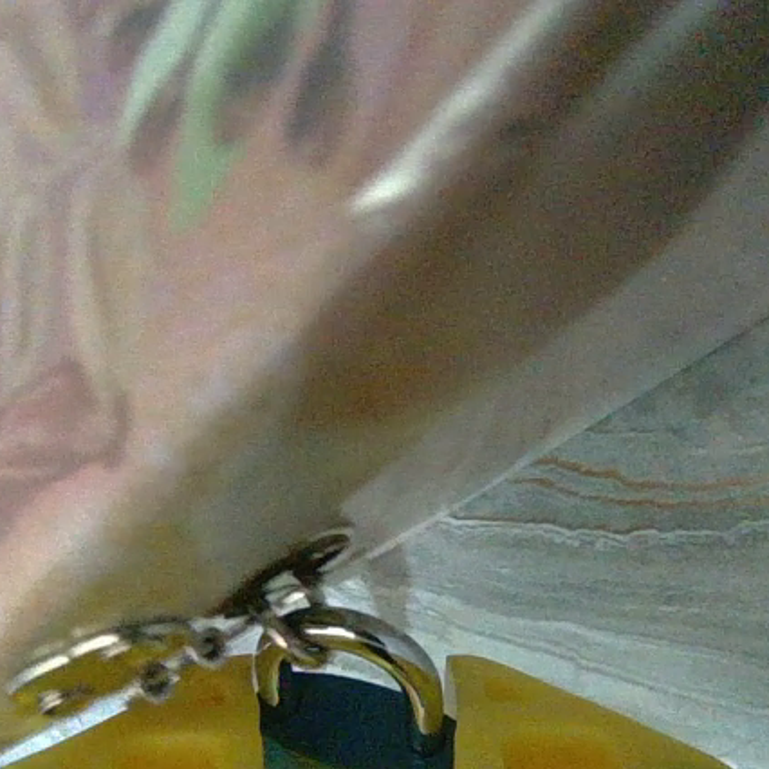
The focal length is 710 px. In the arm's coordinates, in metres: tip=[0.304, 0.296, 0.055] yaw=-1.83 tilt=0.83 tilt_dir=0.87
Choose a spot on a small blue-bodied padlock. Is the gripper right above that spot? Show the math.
Small blue-bodied padlock: at (358, 753)
Going straight down, the gripper lands at: (358, 700)
Gap right in the image: about 0.007 m
Gap up in the image: about 0.000 m
Image right, in the arm's axes = (cos(yaw), sin(yaw)) = (cos(-1.83), sin(-1.83)) = (-0.256, -0.967)
Image up, in the arm's axes = (-sin(yaw), cos(yaw)) = (0.967, -0.256)
Move = gap right * image right + gap up * image up = 0.007 * (-0.256, -0.967) + 0.000 * (0.967, -0.256) = (-0.002, -0.007) m
Goal = tip + move = (0.304, 0.296) + (-0.002, -0.007) = (0.302, 0.289) m
Length of the move = sqrt((-0.002)^2 + (-0.007)^2) = 0.007 m
Lined up (within 0.02 m)? 0.007 < 0.02, so yes
